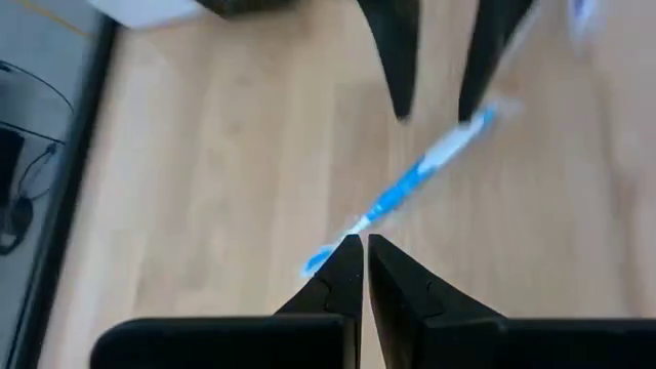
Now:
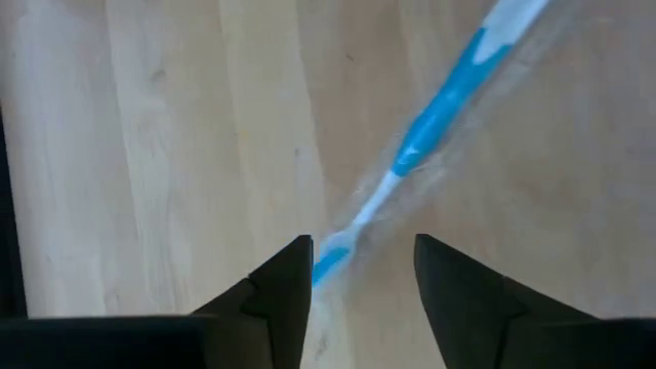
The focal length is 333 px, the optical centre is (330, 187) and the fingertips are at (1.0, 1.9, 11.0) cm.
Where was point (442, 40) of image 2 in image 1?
[406, 153]
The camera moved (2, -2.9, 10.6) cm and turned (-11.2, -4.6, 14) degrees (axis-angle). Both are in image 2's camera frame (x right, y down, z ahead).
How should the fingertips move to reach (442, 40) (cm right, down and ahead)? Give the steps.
Same point in image 1: (406, 153)
Lens distortion: small
Without the rotation = (406, 153) rotated by (11.2, 4.6, -14) degrees = (419, 62)
Parallax in x = 419 - 442 = -23 px
Pixels from centre = 419 - 330 = 89 px
Depth = (focal length * move right - pixels from centre * move ahead) / parallax = (333 * 2 - 89 * 10.6) / (-23) = (666 - 943.4) / (-23) = -277.4 / (-23) = 12.1 cm
Right of the camera = (x - centre x) * depth / focal length = (442 - 330) * 12.1 / 333 = 4.1 cm
Down from the camera = (y - centre y) * depth / focal length = (40 - 187) * 12.1 / 333 = -5.3 cm
From the fingertips = (right, down, depth) - fingertips = (4.1, -5.3, 12.1) - (1.0, 1.9, 11.0) = (3.1, -7.2, 1.1) cm
If I closed now, would that point be between the fingertips? no
